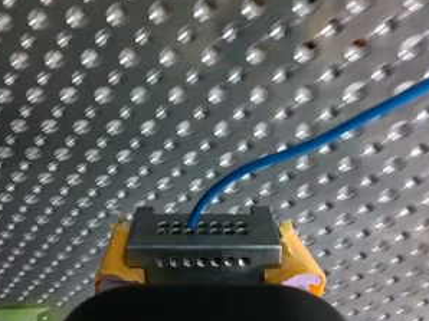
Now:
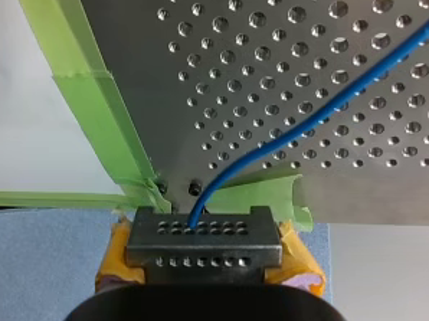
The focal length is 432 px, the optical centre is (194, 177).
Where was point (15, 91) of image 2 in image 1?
out of view
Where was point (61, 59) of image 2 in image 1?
out of view
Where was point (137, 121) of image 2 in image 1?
out of view
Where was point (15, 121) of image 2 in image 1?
out of view
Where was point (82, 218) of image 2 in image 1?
out of view
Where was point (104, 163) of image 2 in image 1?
out of view
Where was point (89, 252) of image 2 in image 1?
out of view
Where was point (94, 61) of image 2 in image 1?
out of view
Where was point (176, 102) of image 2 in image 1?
out of view
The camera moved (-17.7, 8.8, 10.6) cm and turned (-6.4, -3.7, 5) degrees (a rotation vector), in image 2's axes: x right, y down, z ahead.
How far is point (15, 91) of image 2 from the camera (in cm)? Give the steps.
In image 1: out of view, so can't triangulate
Estimated depth ≈ 31.7 cm
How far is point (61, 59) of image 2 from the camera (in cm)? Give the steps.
In image 1: out of view, so can't triangulate
Estimated depth ≈ 28.4 cm
